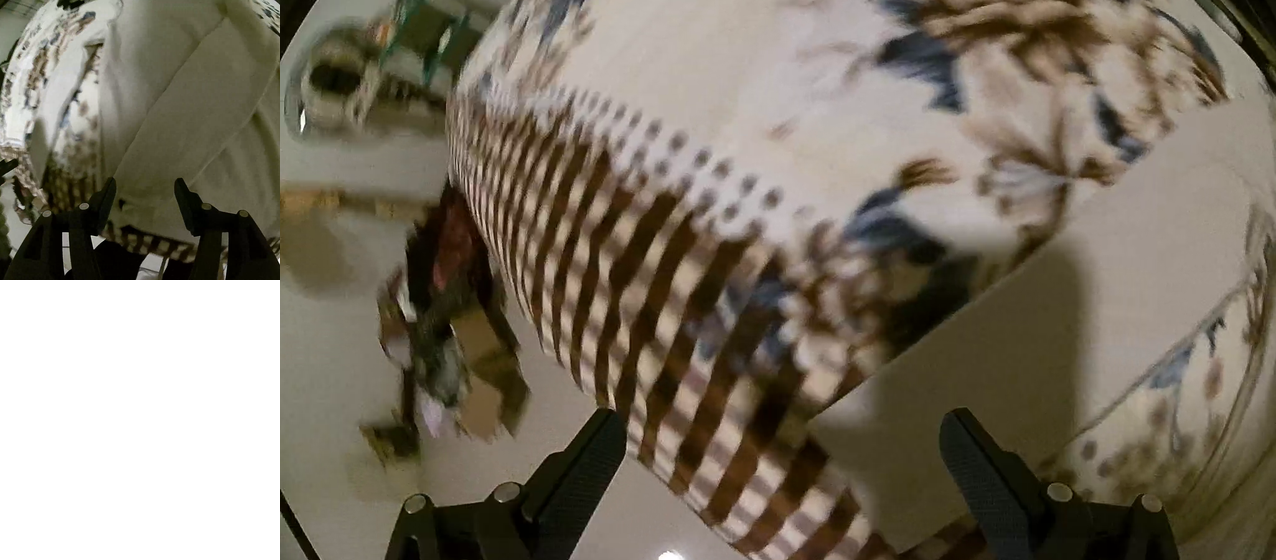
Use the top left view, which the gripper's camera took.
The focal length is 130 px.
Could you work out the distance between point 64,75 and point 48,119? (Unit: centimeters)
9.3 cm
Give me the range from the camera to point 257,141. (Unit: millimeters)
104 mm
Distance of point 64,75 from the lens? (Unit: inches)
7.9 in
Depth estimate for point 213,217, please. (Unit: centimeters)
5.7 cm
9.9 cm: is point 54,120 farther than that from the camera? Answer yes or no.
yes
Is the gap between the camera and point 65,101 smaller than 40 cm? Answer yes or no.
yes
